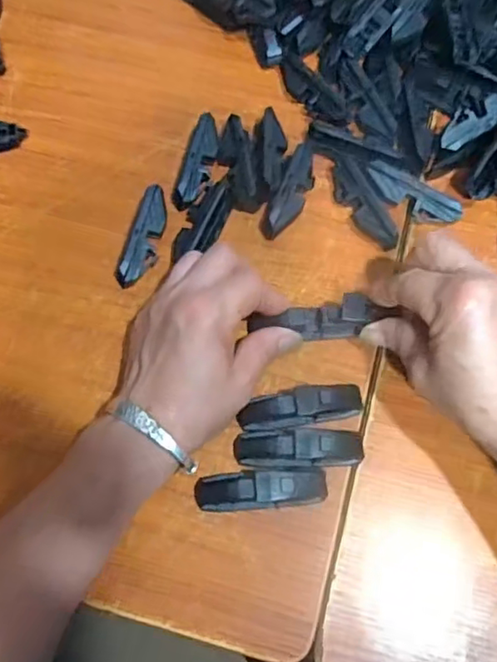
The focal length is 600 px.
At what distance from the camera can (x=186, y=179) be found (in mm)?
423

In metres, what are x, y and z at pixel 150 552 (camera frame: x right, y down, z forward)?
(-0.058, 0.130, 0.358)

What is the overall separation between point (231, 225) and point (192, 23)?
0.642ft

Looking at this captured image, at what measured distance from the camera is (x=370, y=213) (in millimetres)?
413

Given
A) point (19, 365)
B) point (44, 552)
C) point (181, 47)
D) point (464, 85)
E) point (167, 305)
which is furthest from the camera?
point (181, 47)

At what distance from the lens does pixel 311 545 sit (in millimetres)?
356

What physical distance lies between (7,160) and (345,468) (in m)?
0.329

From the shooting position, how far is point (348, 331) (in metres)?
0.391

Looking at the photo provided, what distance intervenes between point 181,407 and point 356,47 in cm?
30.8

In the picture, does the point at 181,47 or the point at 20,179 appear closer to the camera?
the point at 20,179

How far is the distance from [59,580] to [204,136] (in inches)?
11.98

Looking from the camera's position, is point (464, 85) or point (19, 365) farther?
point (464, 85)

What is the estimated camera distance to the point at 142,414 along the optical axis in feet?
1.071

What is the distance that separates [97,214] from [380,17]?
0.256 meters

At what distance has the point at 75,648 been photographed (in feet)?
1.289

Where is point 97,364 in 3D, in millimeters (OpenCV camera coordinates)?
(-99, 22, 398)

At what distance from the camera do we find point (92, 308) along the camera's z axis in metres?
0.410

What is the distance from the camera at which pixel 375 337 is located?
37.0 cm

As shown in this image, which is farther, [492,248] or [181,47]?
[181,47]

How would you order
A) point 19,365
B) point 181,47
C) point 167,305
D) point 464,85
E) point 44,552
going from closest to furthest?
point 44,552 → point 167,305 → point 19,365 → point 464,85 → point 181,47

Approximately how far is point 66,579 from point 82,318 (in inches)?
6.60

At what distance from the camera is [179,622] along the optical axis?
34.3cm

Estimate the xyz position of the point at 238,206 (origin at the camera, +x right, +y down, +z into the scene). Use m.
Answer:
(-0.007, -0.089, 0.431)
